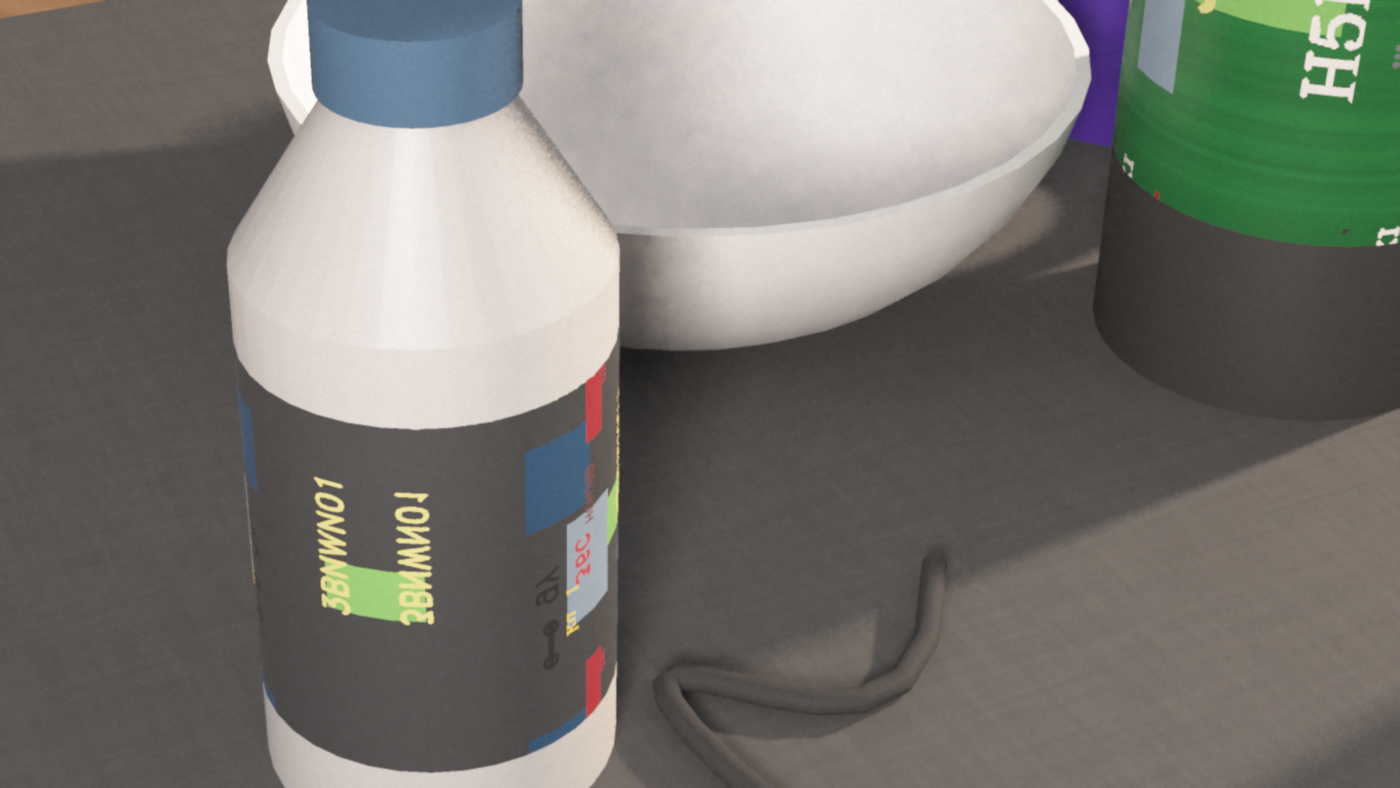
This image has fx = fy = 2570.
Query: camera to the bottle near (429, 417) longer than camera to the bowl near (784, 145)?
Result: no
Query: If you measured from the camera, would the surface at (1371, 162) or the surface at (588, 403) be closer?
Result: surface at (588, 403)
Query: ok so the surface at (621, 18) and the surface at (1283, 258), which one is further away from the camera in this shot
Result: surface at (621, 18)
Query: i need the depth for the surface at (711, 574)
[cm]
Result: 46.7
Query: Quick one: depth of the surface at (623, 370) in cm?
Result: 52.5
